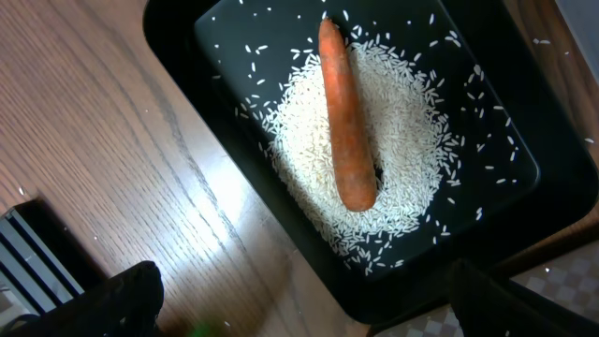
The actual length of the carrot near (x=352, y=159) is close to 5.0 in.
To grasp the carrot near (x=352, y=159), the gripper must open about 0.9 in.
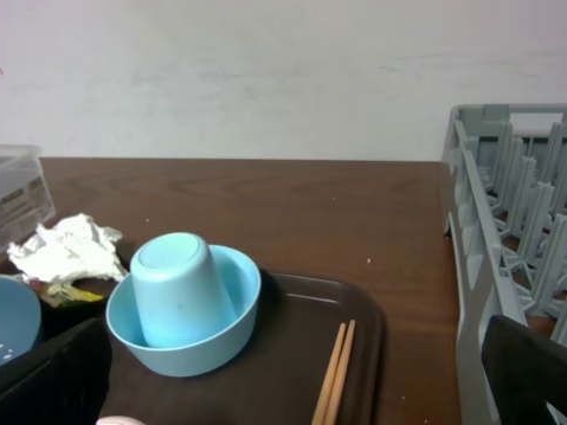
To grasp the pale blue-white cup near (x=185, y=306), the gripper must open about 2.3 in.
